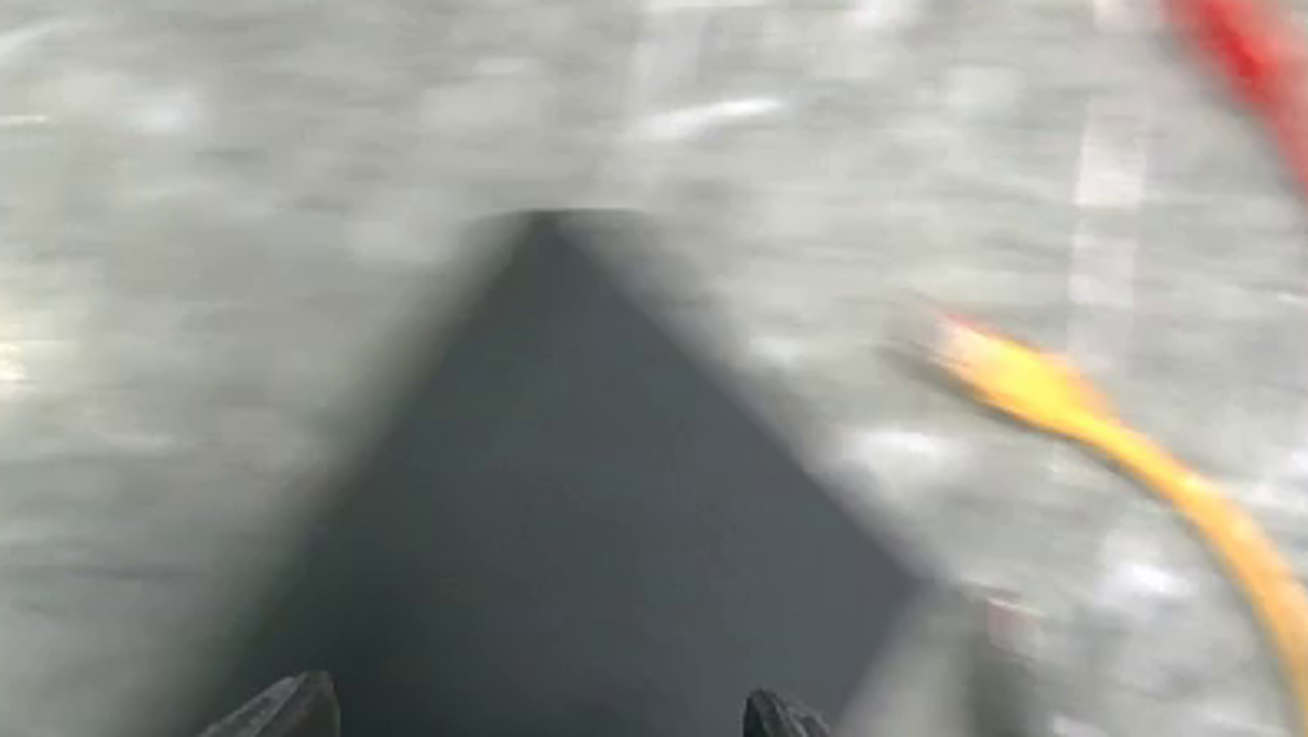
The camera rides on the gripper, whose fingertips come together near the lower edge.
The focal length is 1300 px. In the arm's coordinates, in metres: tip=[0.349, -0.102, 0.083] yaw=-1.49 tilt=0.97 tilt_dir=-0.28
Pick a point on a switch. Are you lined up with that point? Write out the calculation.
Switch: at (526, 520)
Spot straight below the gripper: (412, 680)
Error right in the image: about 0.017 m
Error up in the image: about 0.024 m
Image right, in the arm's axes = (cos(yaw), sin(yaw)) = (cos(-1.49), sin(-1.49)) = (0.081, -0.997)
Image up, in the arm's axes = (-sin(yaw), cos(yaw)) = (0.997, 0.081)
Move = error right * image right + error up * image up = 0.017 * (0.081, -0.997) + 0.024 * (0.997, 0.081) = (0.025, -0.015) m
Goal = tip + move = (0.349, -0.102) + (0.025, -0.015) = (0.374, -0.117) m
Length of the move = sqrt(0.025^2 + (-0.015)^2) = 0.029 m
Lined up (within 0.02 m)? 0.029 >= 0.02, so no
